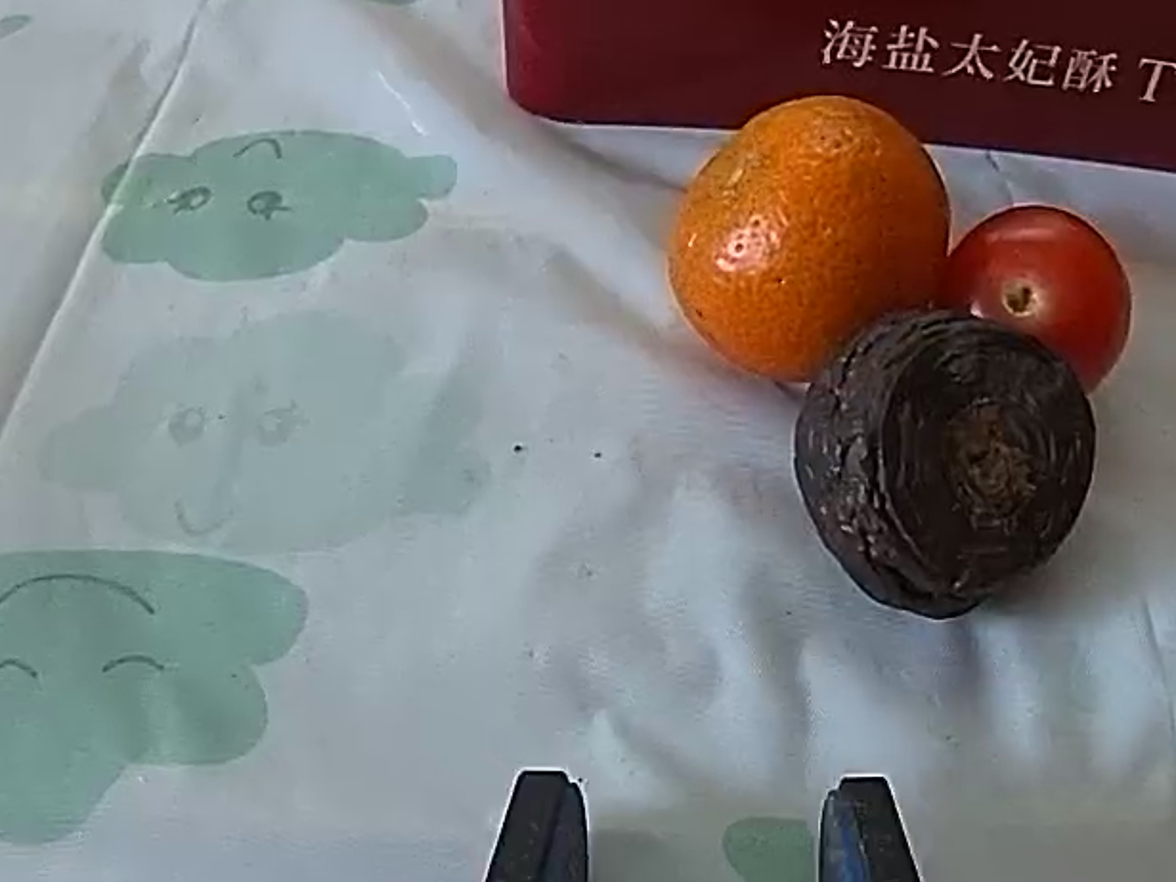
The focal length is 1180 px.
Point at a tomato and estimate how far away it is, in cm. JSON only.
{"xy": [1045, 274], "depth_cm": 15.7}
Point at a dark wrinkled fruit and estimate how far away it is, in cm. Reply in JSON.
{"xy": [937, 439], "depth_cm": 13.9}
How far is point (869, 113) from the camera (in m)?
0.162
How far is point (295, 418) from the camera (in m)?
0.167
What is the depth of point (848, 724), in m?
0.142
